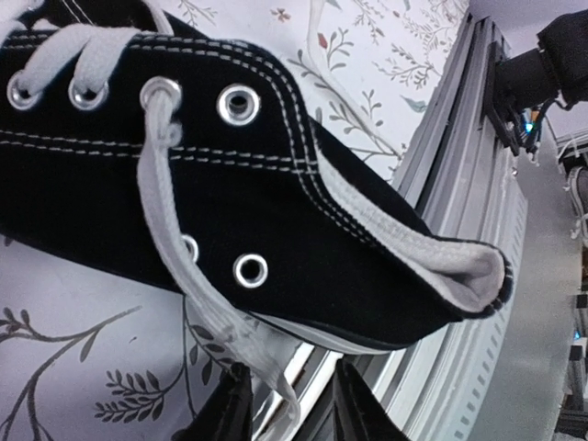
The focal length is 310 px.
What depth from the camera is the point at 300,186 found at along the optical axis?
77mm

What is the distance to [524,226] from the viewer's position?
25.5 cm

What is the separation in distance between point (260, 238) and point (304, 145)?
0.02m

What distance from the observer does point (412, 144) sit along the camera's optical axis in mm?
171

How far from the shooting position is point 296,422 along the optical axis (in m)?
0.11

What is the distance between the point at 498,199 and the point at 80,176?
27.7cm

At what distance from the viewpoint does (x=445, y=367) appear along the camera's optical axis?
157mm

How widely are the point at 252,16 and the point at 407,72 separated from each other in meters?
0.11

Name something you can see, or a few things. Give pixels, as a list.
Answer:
- loose white lace [184, 266]

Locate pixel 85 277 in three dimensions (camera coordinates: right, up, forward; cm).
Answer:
(-6.3, -1.9, 8.0)

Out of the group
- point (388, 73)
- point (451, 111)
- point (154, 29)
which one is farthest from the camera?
point (451, 111)

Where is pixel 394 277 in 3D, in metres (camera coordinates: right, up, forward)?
(0.032, -0.019, 0.092)

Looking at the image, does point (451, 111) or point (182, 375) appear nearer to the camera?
point (182, 375)

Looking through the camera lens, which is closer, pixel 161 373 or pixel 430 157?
pixel 161 373

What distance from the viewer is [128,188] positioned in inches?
2.46

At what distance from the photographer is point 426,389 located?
14.7cm

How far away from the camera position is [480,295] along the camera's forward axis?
80 mm

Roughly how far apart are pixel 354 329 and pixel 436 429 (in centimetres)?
13.5
